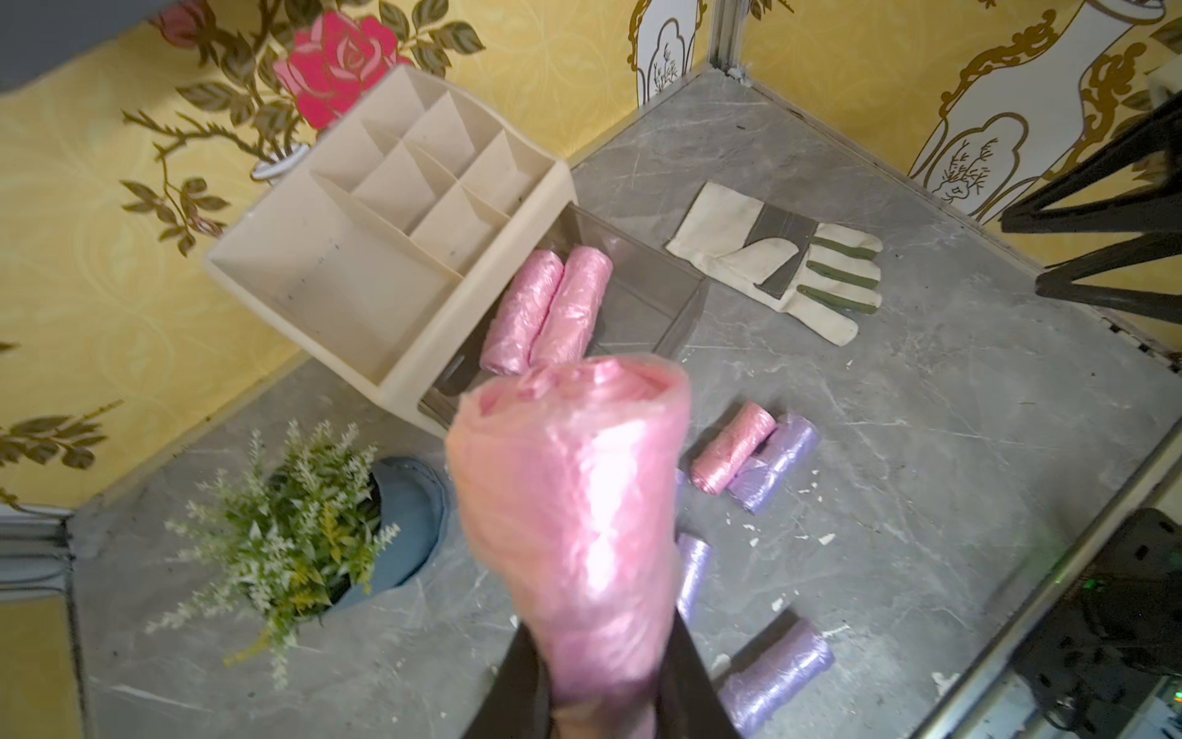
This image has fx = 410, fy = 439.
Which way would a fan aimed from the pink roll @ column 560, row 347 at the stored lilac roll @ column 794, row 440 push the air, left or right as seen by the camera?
right

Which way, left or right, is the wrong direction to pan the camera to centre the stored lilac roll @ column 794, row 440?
left

